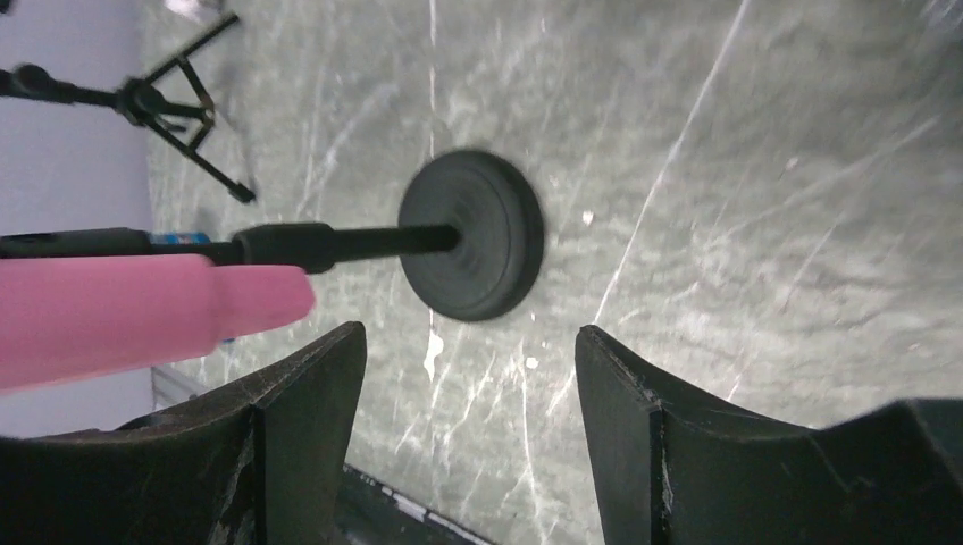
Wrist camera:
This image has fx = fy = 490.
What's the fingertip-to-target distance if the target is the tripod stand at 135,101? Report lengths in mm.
Approximately 431mm

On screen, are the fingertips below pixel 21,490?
No

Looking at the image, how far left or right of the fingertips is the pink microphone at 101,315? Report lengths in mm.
Left by 92mm

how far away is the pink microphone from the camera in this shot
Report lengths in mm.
Approximately 122mm

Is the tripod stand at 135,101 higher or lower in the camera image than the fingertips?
Higher

